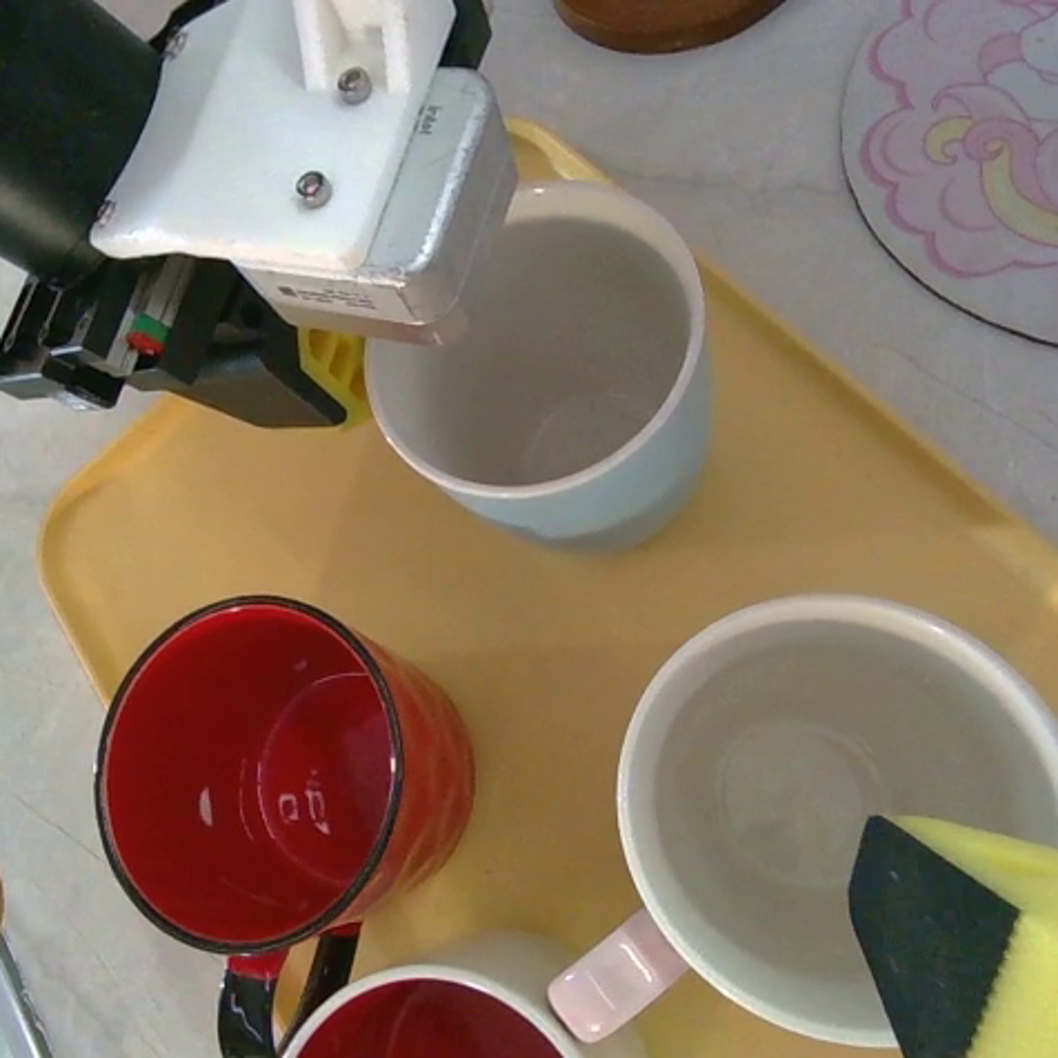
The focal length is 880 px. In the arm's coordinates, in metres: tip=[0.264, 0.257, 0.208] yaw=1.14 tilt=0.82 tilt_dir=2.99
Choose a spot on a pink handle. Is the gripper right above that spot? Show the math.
Pink handle: at (619, 979)
Going straight down, the gripper lands at: (601, 836)
Offset right in the image: about 0.009 m
Offset up in the image: about -0.028 m
Image right, in the arm's axes = (cos(yaw), sin(yaw)) = (cos(1.14), sin(1.14)) = (0.418, 0.909)
Image up, in the arm's axes = (-sin(yaw), cos(yaw)) = (-0.909, 0.418)
Move = offset right * image right + offset up * image up = 0.009 * (0.418, 0.909) + (-0.028) * (-0.909, 0.418) = (0.029, -0.004) m
Target = tip + move = (0.264, 0.257) + (0.029, -0.004) = (0.293, 0.253) m
Distance to move = sqrt(0.029^2 + (-0.004)^2) = 0.029 m
Lined up (within 0.02 m)? 0.029 >= 0.02, so no
